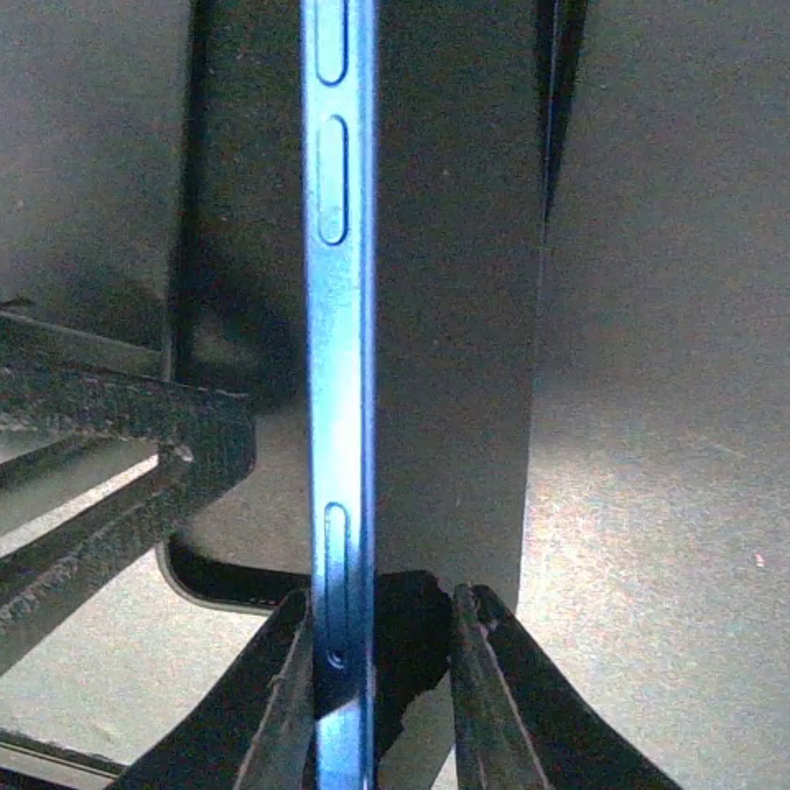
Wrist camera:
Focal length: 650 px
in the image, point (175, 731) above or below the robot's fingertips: below
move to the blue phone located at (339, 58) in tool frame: 0.6 centimeters to the left, 7.4 centimeters up, 0.6 centimeters forward
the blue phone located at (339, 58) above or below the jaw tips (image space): above
